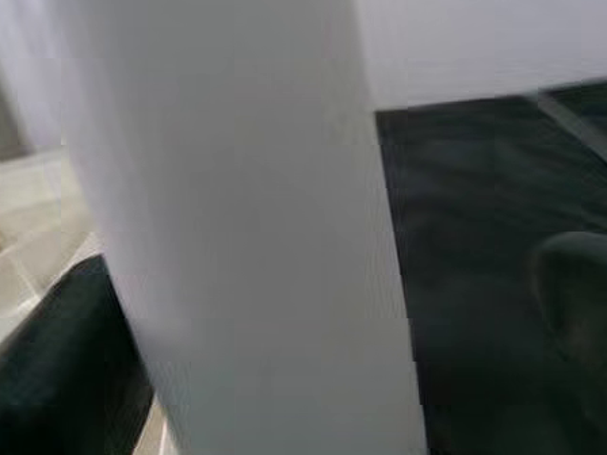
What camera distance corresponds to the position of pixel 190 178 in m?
0.06

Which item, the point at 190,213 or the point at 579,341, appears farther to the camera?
the point at 579,341

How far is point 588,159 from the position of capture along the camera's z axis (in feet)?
1.21

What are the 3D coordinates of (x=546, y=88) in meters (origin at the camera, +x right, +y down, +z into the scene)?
(0.261, -0.149, 0.574)

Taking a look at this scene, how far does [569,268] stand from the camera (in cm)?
8.7

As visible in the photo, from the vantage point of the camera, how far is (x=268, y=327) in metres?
0.07

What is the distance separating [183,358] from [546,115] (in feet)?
1.61

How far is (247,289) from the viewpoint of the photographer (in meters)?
0.06

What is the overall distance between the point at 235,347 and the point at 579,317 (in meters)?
0.05

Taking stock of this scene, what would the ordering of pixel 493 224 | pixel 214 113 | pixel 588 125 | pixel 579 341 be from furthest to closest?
pixel 588 125
pixel 493 224
pixel 579 341
pixel 214 113

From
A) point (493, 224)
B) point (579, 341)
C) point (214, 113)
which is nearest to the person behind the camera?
point (214, 113)

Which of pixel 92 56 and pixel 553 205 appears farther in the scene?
pixel 553 205

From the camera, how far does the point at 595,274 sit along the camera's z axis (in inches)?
3.21

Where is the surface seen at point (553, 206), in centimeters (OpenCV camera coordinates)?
(14.4, -1.2, 31.0)

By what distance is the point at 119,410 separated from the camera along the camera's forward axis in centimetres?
7.1

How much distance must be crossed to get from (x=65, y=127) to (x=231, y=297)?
0.03 meters

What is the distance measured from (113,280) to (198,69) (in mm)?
31

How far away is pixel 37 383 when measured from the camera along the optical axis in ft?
0.21

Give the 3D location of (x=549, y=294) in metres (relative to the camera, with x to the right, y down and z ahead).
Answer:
(0.042, 0.011, 0.092)

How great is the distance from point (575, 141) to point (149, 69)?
418mm

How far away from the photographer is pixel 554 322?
0.09 metres

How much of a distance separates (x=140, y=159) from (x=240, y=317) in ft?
0.07
